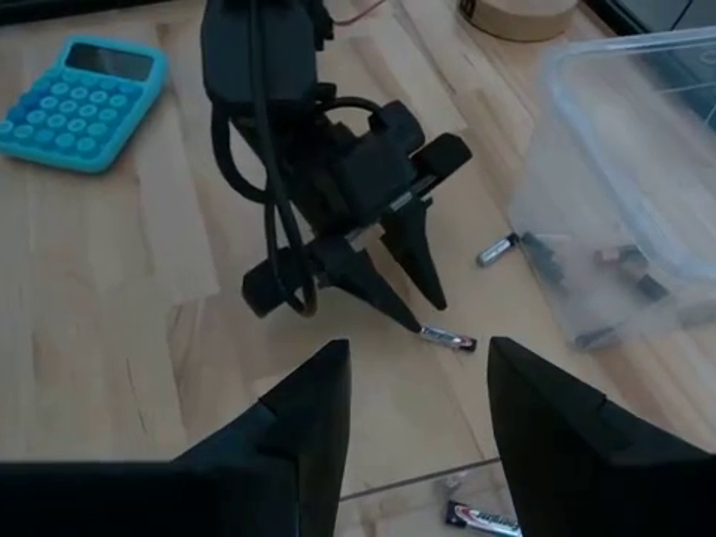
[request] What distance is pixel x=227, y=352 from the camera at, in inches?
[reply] 13.9 inches
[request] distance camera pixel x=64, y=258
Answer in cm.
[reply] 38.9 centimetres
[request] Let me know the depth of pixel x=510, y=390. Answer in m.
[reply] 0.089 metres
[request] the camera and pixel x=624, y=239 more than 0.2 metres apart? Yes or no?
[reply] yes
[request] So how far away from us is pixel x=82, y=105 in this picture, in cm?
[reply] 44.4 centimetres
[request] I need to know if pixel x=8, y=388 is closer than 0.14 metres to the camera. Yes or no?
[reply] no
